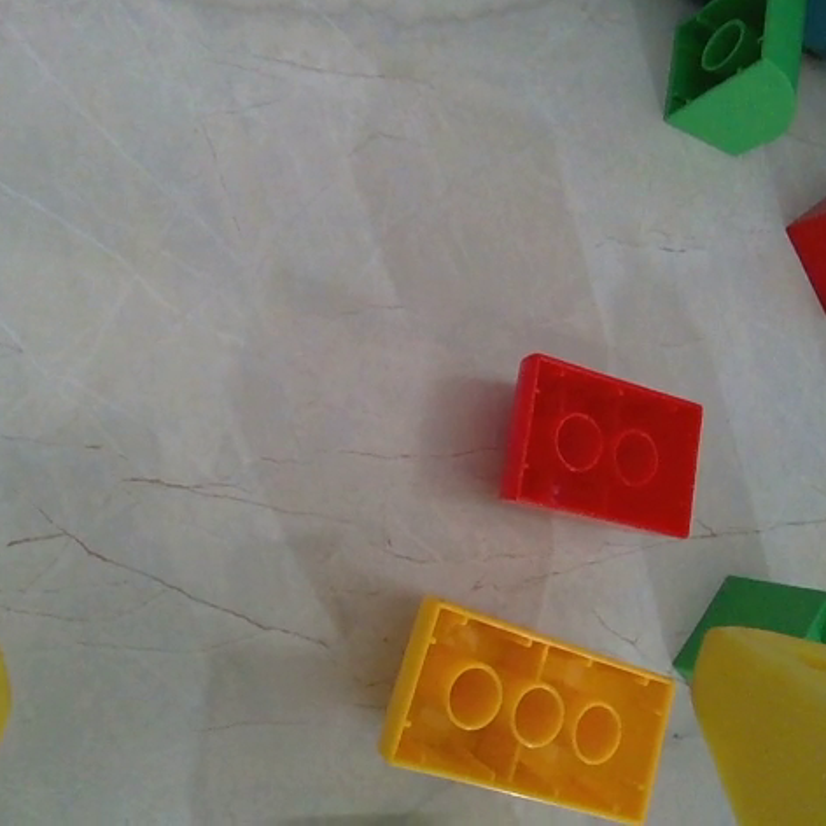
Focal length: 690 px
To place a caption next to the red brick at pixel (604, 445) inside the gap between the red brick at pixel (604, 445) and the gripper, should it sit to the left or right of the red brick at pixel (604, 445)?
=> left
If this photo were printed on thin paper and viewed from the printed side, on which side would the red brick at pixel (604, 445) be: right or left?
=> right
